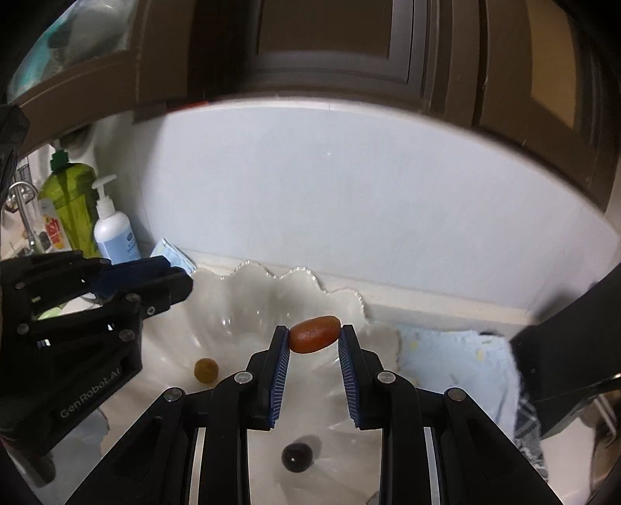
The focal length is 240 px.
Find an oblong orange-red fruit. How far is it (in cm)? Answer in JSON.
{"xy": [315, 335], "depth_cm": 11.3}
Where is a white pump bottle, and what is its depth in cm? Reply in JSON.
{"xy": [113, 232], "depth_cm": 23.2}
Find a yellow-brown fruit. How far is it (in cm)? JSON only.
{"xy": [205, 369], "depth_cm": 20.5}
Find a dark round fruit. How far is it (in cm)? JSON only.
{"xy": [296, 457], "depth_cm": 14.8}
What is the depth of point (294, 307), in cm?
26.7
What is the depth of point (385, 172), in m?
0.201
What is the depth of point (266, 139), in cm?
20.1
